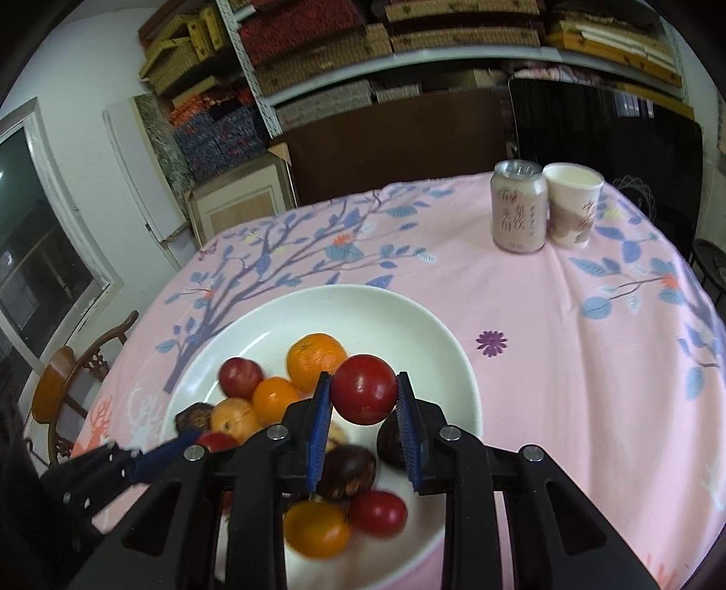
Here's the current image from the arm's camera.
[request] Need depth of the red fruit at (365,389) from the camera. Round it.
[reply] About 11 centimeters from the camera.
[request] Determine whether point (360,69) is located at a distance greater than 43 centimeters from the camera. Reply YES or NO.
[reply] YES.
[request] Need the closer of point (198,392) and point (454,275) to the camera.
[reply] Point (198,392).
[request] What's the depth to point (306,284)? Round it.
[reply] That's 33 centimeters.
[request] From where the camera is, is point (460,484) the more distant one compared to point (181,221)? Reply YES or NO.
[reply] NO.
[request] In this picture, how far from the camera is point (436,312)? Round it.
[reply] The camera is 25 centimeters from point (436,312).
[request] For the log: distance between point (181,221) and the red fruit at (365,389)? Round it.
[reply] It's about 156 centimeters.
